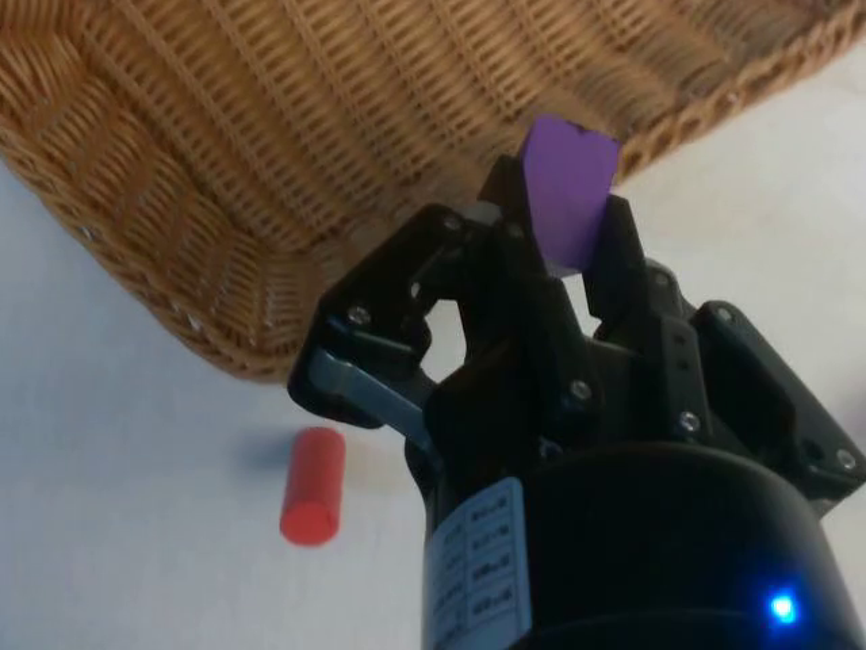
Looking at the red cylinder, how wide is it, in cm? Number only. 2.7
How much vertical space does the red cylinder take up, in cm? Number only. 6.0
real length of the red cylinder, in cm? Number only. 6.3
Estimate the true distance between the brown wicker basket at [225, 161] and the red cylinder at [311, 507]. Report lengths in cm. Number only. 16.5
